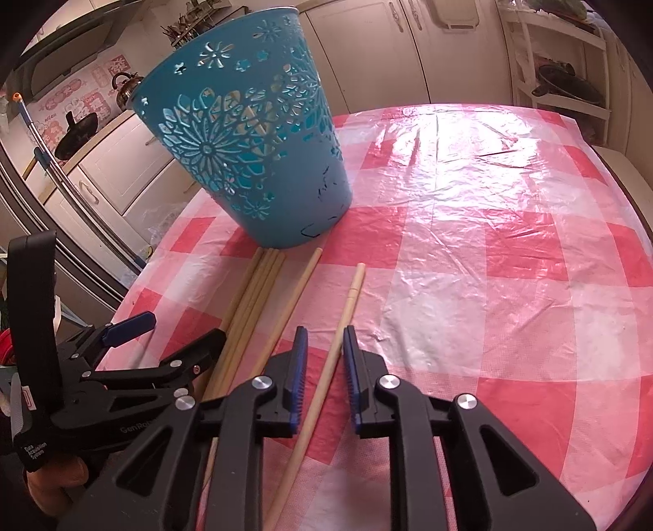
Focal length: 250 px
Question: Distance of the spot at pixel (207, 197) from the lens?
Answer: 31.7 centimetres

Question: Would you say the spot at pixel (267, 282) sits under 35 centimetres away from the camera?
Answer: Yep

Question: Check whether the distance from the camera to the spot at pixel (148, 324) is below 40 centimetres.
Answer: Yep

Question: How far back from the lens is the spot at pixel (216, 86)?
Answer: 8.8 centimetres

Question: 20 centimetres: is the spot at pixel (187, 159) farther than that from the camera?
Answer: Nope

